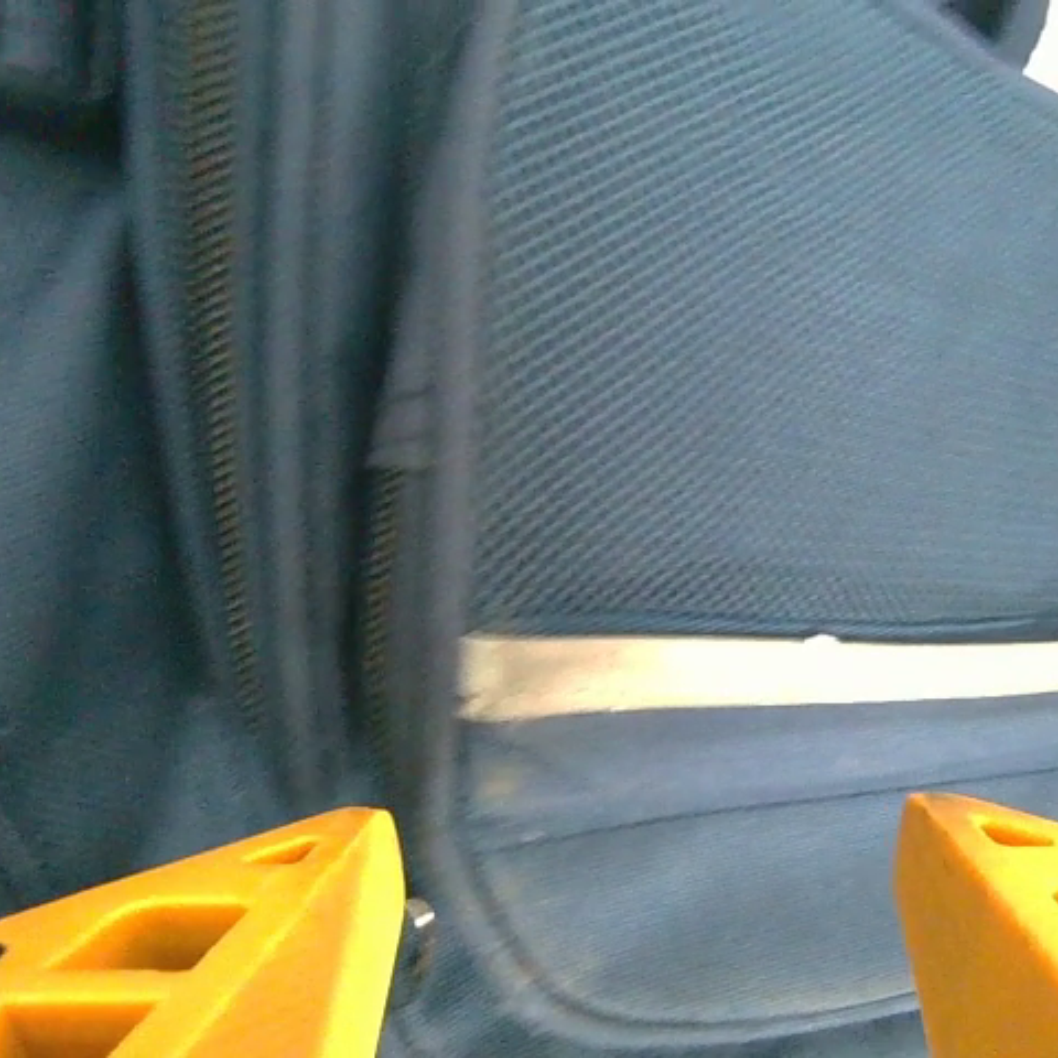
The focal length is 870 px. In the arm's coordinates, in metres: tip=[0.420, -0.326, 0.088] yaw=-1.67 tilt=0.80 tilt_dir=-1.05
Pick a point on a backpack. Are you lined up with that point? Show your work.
Backpack: at (336, 373)
Spot straight below the gripper: (586, 817)
Error right in the picture ~ -0.025 m
Error up in the picture ~ 0.051 m
Picture right, in the arm's axes = (cos(yaw), sin(yaw)) = (cos(-1.67), sin(-1.67)) = (-0.099, -0.995)
Picture up, in the arm's axes = (-sin(yaw), cos(yaw)) = (0.995, -0.099)
Move = error right * picture right + error up * picture up = -0.025 * (-0.099, -0.995) + 0.051 * (0.995, -0.099) = (0.053, 0.020) m
Goal = tip + move = (0.420, -0.326) + (0.053, 0.020) = (0.473, -0.306) m
Distance to move = sqrt(0.053**2 + 0.020**2) = 0.057 m
Lined up (within 0.02 m)? 0.057 >= 0.02, so no
